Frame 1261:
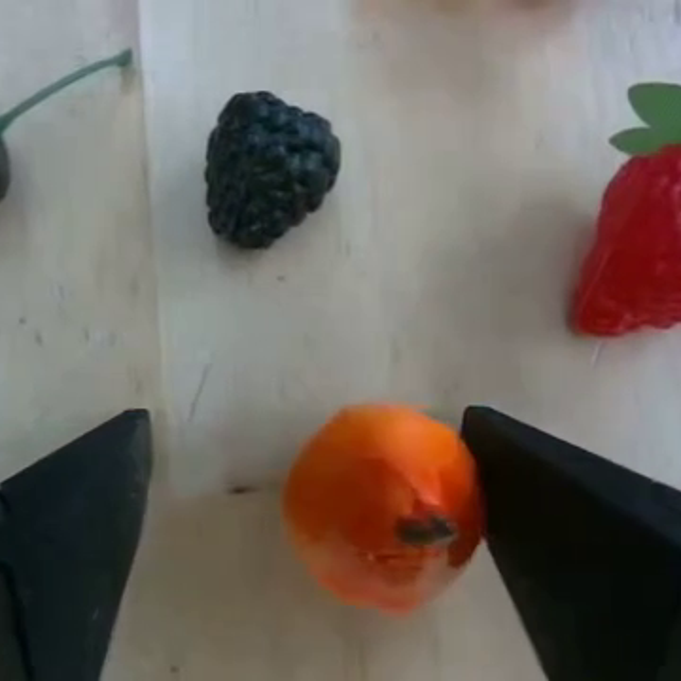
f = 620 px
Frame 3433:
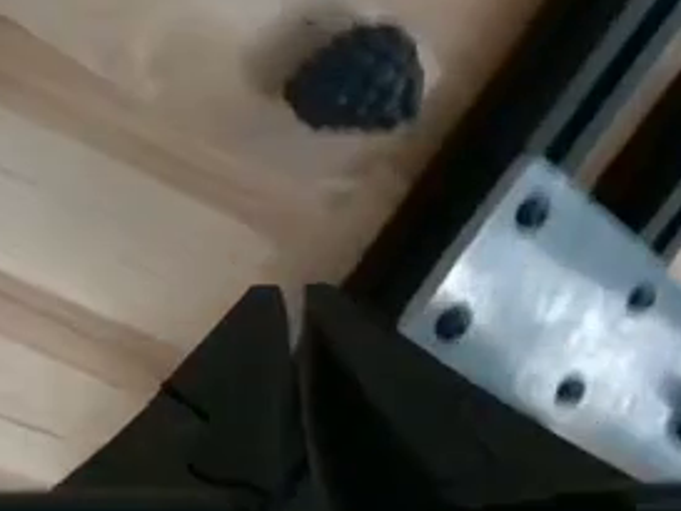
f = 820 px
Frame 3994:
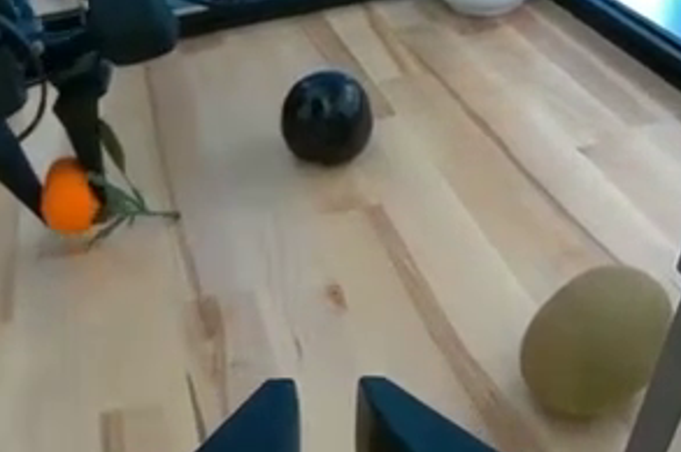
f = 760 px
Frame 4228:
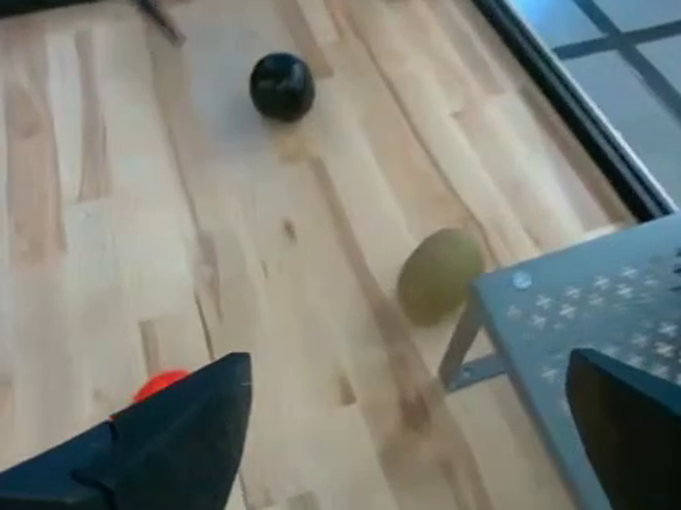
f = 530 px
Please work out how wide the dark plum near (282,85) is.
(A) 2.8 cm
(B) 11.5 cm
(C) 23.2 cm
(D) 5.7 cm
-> (D)
